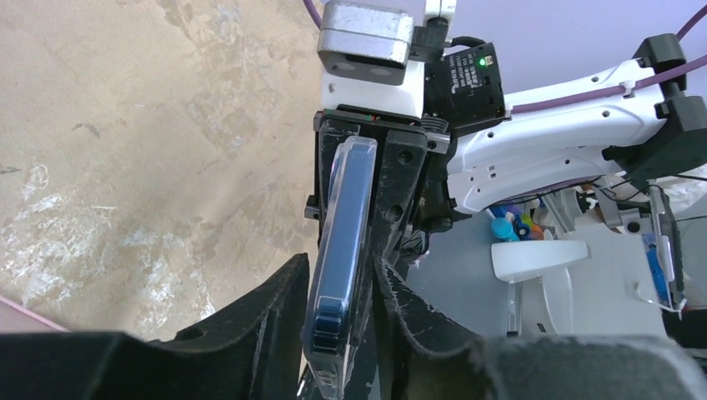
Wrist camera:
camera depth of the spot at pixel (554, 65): 64.0cm
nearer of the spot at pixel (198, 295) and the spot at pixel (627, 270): the spot at pixel (198, 295)
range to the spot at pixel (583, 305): 238.1cm
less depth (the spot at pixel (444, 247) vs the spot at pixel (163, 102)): the spot at pixel (163, 102)
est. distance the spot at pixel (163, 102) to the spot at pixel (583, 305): 274.9cm
